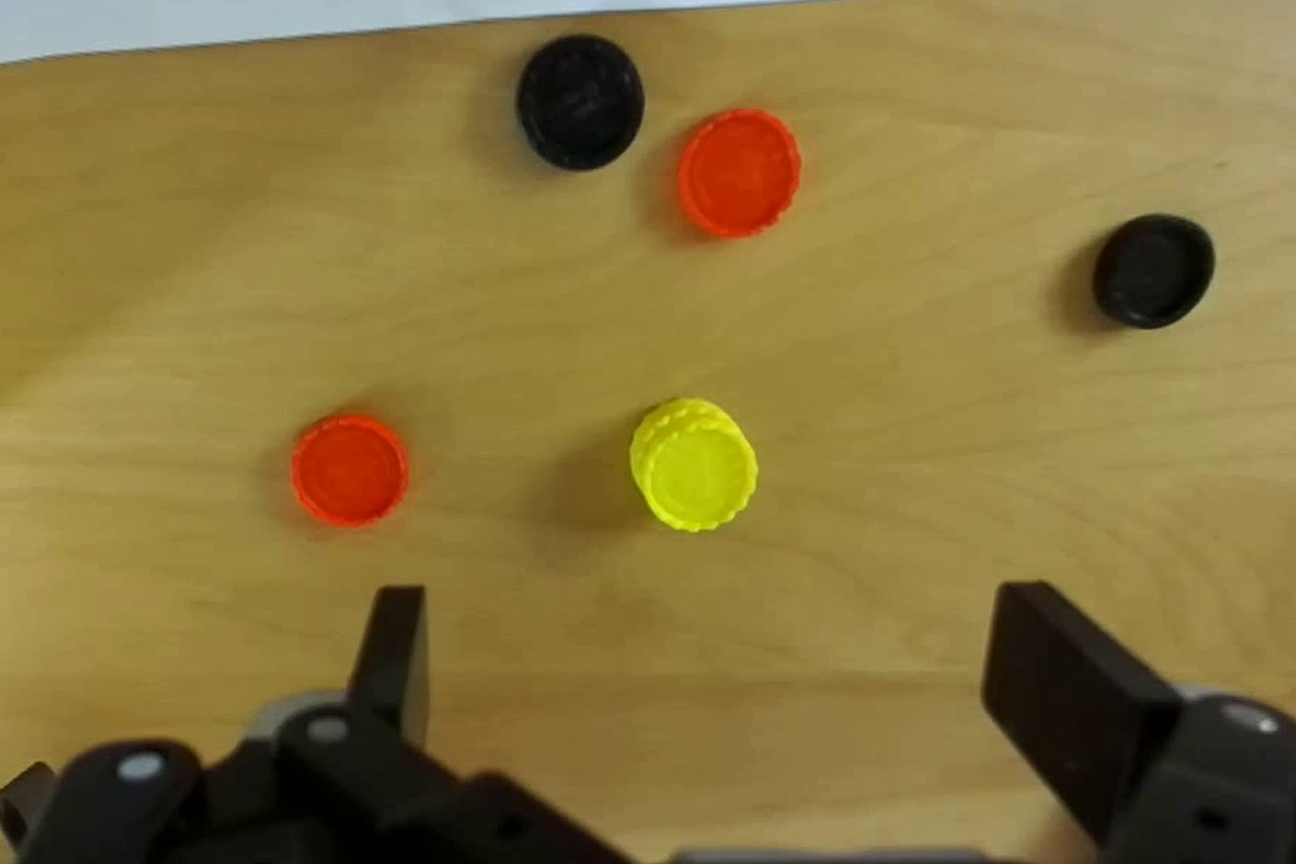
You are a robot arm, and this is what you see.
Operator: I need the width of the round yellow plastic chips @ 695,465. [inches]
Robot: 1.3 inches
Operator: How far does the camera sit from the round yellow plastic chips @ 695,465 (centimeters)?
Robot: 29.0 centimeters
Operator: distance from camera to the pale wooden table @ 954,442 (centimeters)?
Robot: 31.4 centimeters
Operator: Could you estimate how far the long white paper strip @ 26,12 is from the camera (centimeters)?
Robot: 24.5 centimeters
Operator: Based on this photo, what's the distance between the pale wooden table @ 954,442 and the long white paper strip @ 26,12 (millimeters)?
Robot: 273 millimeters
